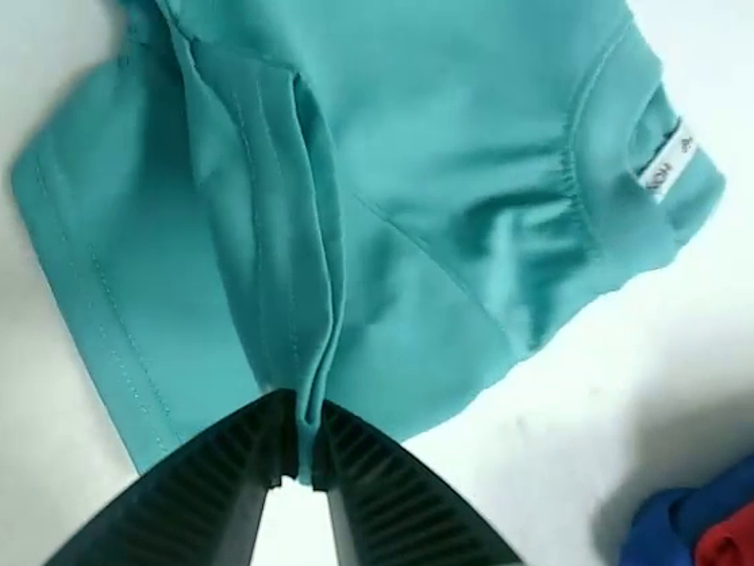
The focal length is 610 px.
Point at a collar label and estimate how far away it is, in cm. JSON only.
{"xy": [666, 154], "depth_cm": 20.3}
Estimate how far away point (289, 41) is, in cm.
18.1
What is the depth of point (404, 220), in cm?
19.8
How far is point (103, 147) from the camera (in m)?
0.178
